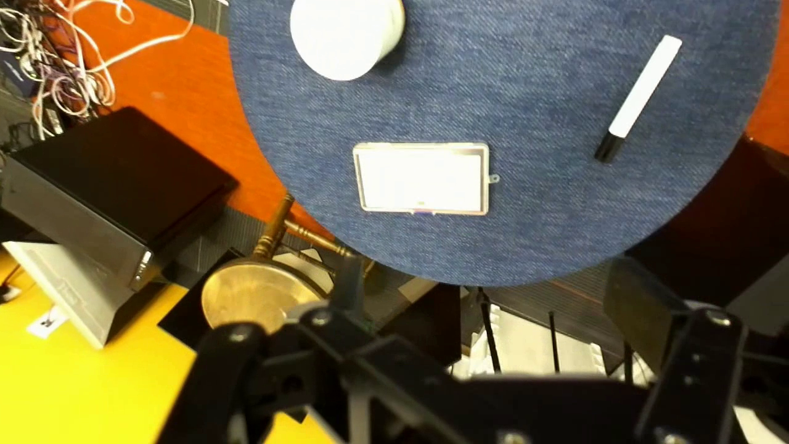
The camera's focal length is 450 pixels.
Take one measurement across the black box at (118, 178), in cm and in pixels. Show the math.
Real span ≈ 48.3 cm
Opposite edges: (69, 248), (157, 124)
Apparent span = √((157 − 69)² + (248 − 124)²) = 152 px
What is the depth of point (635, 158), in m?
0.523
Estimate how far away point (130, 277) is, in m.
1.301
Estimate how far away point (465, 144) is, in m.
0.548
